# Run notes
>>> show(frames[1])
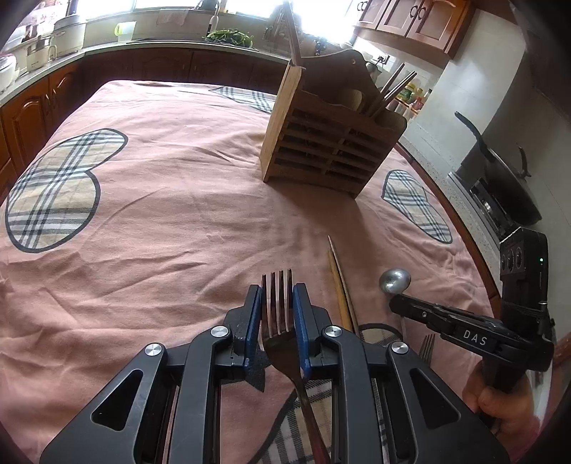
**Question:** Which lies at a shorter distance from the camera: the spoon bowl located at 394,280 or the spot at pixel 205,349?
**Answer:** spot at pixel 205,349

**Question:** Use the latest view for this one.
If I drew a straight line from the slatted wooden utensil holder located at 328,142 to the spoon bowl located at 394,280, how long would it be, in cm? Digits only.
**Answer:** 15.9

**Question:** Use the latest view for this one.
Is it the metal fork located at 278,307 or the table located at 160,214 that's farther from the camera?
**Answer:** table

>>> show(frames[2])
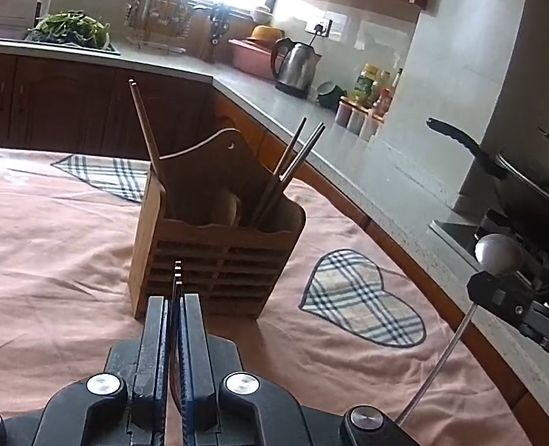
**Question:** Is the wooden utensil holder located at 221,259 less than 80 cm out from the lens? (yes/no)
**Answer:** yes

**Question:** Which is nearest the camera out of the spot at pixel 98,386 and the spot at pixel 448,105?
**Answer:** spot at pixel 98,386

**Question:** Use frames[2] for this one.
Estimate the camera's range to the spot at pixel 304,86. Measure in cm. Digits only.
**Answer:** 161.3

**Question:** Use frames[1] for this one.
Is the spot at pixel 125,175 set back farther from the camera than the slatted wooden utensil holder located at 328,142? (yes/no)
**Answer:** no

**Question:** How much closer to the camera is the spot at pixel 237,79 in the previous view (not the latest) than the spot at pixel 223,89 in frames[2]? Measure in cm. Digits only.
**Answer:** 32.4

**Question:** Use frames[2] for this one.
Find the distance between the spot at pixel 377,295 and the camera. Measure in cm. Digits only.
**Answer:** 56.0

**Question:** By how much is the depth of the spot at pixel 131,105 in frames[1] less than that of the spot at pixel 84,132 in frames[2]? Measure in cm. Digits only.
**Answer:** 101.8

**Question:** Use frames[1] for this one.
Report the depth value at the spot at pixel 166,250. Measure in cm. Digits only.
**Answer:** 15.5

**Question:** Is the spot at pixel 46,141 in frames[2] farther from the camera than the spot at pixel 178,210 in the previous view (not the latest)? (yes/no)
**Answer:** yes

